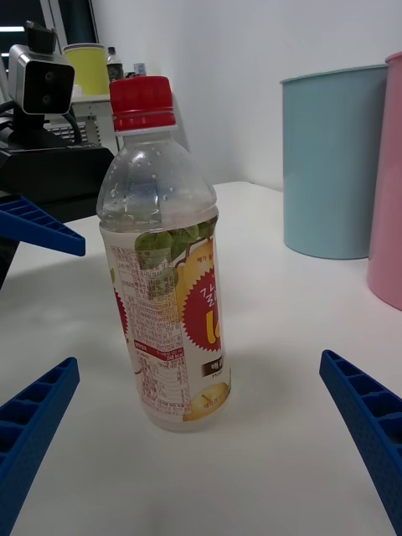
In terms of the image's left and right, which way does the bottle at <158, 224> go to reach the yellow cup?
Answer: Left.
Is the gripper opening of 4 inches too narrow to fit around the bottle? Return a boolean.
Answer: False
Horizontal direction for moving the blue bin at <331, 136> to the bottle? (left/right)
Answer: Left.
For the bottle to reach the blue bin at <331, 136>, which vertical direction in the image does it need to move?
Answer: Up.
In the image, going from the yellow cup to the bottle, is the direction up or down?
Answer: Down.
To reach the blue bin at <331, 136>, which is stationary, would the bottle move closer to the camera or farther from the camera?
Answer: Farther.
